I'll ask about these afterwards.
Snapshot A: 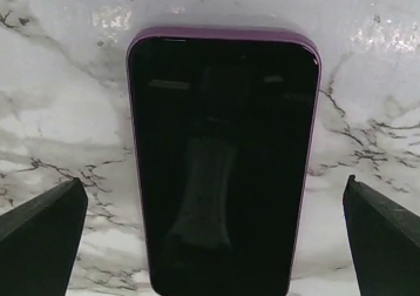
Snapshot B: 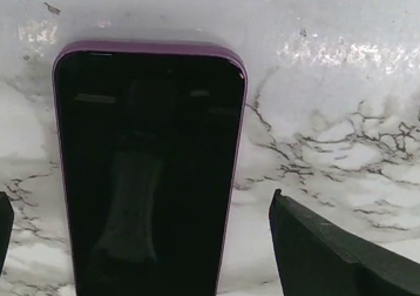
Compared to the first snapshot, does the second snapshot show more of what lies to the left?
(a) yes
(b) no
(b) no
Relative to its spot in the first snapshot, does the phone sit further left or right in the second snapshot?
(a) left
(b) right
(a) left
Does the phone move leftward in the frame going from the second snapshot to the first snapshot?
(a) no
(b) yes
(a) no
